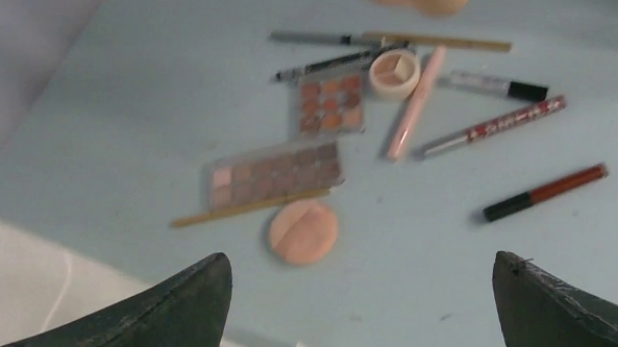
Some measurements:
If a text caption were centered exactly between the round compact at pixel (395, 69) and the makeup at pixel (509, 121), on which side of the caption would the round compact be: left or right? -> Left
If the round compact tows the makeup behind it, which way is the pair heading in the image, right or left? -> Left
